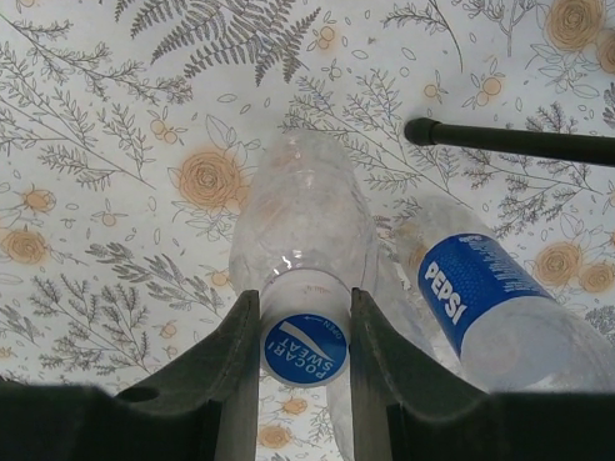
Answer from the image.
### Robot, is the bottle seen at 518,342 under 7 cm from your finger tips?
No

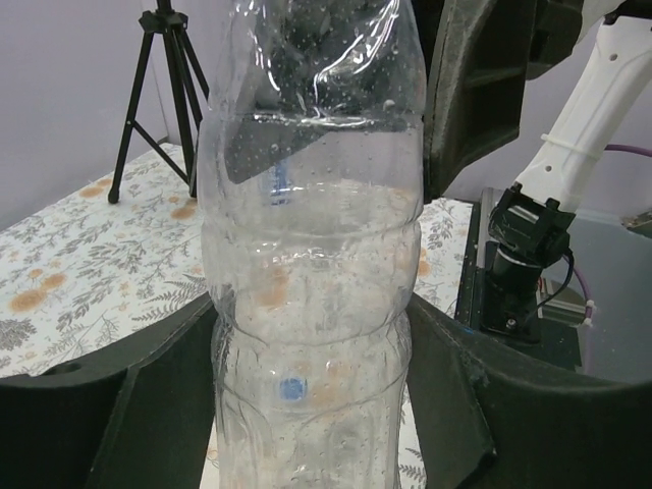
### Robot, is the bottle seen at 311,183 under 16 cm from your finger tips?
Yes

